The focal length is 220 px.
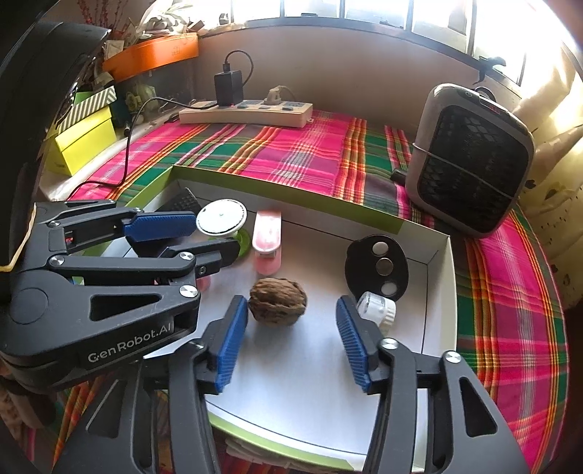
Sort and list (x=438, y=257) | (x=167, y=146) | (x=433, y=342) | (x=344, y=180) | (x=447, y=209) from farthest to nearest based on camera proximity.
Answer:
(x=167, y=146) > (x=344, y=180) > (x=447, y=209) > (x=438, y=257) > (x=433, y=342)

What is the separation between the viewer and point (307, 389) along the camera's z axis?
10.3 centimetres

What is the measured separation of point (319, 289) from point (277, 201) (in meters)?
0.073

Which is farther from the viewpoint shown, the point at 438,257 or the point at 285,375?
the point at 438,257

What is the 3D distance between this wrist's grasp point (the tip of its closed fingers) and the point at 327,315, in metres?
0.023

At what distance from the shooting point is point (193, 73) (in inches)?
17.28

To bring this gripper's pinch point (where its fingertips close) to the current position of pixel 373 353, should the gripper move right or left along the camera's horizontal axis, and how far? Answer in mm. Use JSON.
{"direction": "right", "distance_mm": 29}

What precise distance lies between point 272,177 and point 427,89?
0.387 m

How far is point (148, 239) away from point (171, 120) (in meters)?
0.414

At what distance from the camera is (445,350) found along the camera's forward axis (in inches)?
3.47

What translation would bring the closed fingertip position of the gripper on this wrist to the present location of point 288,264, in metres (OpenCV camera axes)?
(-0.002, -0.023, 0.025)

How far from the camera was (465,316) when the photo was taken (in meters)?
0.127

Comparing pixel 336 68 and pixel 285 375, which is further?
pixel 336 68

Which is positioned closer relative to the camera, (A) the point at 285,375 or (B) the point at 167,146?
(A) the point at 285,375

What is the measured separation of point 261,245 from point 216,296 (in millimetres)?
46

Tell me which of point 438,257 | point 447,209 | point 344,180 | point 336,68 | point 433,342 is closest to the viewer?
point 433,342

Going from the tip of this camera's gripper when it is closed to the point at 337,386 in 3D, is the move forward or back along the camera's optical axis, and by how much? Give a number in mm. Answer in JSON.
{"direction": "back", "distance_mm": 26}

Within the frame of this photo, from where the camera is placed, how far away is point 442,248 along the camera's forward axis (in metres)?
0.133

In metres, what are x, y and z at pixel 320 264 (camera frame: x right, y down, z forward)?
(0.021, 0.014, 0.155)

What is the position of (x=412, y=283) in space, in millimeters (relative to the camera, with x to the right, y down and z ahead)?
(89, 28, 144)

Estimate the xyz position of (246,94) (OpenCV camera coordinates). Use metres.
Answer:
(-0.107, -0.373, 0.459)

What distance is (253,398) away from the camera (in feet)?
0.325

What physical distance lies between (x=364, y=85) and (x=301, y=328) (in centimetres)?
46.5

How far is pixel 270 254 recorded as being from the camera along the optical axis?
0.461ft

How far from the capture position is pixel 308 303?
0.447 feet

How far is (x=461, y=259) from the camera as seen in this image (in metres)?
0.161

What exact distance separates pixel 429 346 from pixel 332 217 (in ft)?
0.364
